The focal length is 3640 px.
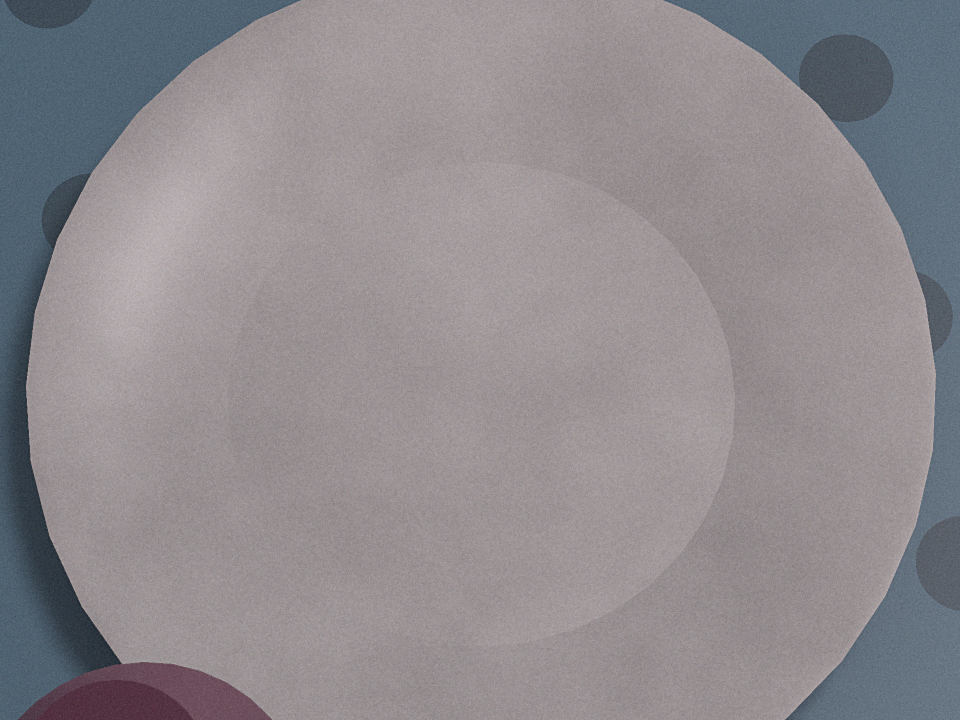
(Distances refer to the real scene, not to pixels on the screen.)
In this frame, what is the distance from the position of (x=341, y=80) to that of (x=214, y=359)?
6.4 centimetres

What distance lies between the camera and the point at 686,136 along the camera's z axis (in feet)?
2.461

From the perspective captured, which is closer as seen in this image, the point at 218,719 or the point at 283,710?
the point at 218,719

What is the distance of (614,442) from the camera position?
2.419ft

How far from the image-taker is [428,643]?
0.724 m

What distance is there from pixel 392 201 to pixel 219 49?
4.7 centimetres

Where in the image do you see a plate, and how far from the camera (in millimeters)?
(483, 370), 742 millimeters

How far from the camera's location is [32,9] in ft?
2.533

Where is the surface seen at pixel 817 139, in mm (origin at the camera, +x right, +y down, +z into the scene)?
(69, -45, 744)

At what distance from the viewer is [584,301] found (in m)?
0.747

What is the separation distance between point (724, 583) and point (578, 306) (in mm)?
66

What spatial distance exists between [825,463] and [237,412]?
0.392ft

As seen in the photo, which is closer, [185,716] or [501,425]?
[185,716]

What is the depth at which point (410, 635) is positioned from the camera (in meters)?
0.725

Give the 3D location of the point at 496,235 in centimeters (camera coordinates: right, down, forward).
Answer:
(0.3, -2.6, 75.1)

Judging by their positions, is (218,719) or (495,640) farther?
(495,640)

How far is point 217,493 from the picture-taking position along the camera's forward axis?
0.732 metres

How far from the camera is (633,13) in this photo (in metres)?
0.753
